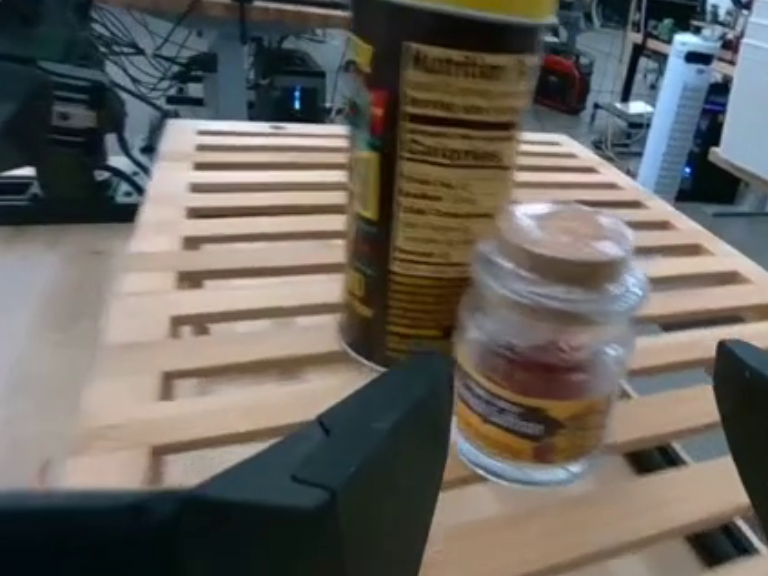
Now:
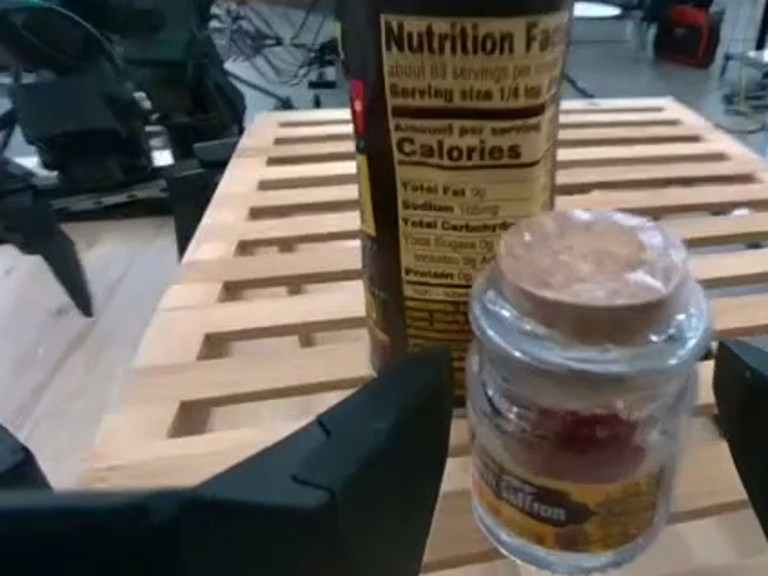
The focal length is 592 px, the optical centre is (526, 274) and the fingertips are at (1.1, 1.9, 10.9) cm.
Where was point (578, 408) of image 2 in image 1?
[557, 339]
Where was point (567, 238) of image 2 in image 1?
[547, 217]
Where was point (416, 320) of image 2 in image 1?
[398, 293]
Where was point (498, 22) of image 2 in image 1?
[492, 57]
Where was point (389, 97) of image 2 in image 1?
[403, 106]
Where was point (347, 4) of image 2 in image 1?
[372, 30]
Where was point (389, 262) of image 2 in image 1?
[380, 243]
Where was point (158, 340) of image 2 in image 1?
[126, 321]
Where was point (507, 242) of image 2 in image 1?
[504, 217]
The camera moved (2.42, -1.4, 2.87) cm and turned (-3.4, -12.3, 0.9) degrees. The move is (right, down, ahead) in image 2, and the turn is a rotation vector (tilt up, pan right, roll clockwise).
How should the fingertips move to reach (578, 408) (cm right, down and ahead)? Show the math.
Match in image 1: (557, 339)
Lens distortion: small
Without the rotation = (557, 339) rotated by (3.4, 12.3, -0.9) degrees = (688, 304)
Disparity in x = 688 - 578 = 110 px
Pixels from centre = 688 - 526 = 162 px
Depth = (focal length × move right - pixels from centre × move ahead) / disparity = (592 × 2.42 - 162 × 2.87) / 110 = (1432.64 - 464.94) / 110 = 967.7 / 110 = 8.8 cm
Right of the camera = (x - centre x) × depth / focal length = (578 - 526) × 8.8 / 592 = 0.8 cm
Down from the camera = (y - centre y) × depth / focal length = (408 - 274) × 8.8 / 592 = 2.0 cm
Offset = (right, down, depth) - fingertips = (0.8, 2.0, 8.8) - (1.1, 1.9, 10.9) = (-0.3, 0.1, -2.1) cm
Between the fingers? yes
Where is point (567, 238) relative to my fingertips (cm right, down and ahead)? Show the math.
Match in image 1: (547, 217)
Lens distortion: small
Without the rotation = (547, 217) rotated by (3.4, 12.3, -0.9) degrees = (677, 177)
Disparity in x = 677 - 567 = 110 px
Pixels from centre = 677 - 526 = 151 px
Depth = (focal length × move right - pixels from centre × move ahead) / disparity = (592 × 2.42 - 151 × 2.87) / 110 = (1432.64 - 433.37) / 110 = 999.27 / 110 = 9.1 cm
Right of the camera = (x - centre x) × depth / focal length = (567 - 526) × 9.1 / 592 = 0.6 cm
Down from the camera = (y - centre y) × depth / focal length = (238 - 274) × 9.1 / 592 = -0.6 cm
Offset = (right, down, depth) - fingertips = (0.6, -0.6, 9.1) - (1.1, 1.9, 10.9) = (-0.5, -2.5, -1.8) cm
Between the fingers? no
